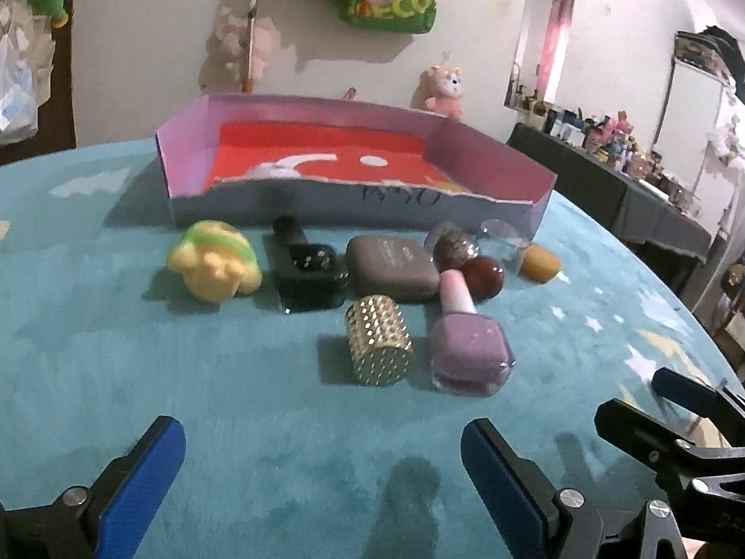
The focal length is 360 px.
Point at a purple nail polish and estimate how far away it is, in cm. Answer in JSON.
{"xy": [468, 343], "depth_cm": 14.5}
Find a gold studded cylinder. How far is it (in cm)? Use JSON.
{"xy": [378, 340], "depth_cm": 13.6}
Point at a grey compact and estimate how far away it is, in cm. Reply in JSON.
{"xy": [390, 267], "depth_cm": 18.5}
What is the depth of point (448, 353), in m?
0.143
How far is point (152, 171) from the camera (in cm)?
31.2
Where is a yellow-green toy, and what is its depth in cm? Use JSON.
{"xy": [214, 262], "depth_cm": 15.2}
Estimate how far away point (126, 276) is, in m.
0.184
